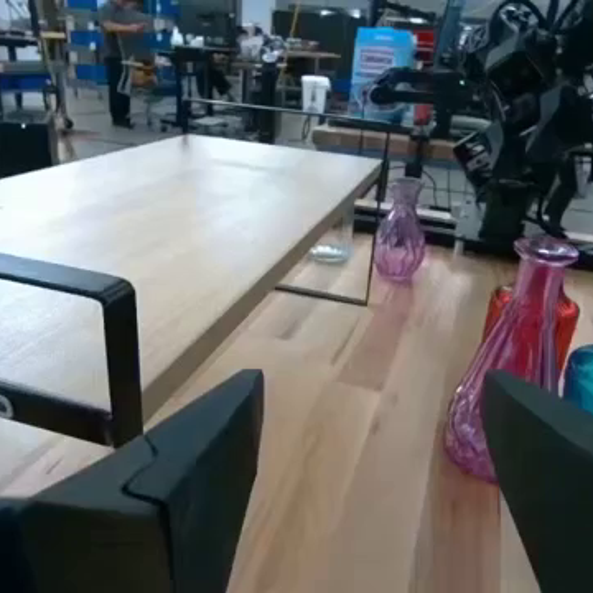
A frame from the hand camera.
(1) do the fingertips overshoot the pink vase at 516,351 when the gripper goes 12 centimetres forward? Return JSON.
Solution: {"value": false}
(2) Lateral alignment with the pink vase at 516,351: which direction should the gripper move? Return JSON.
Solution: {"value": "right"}
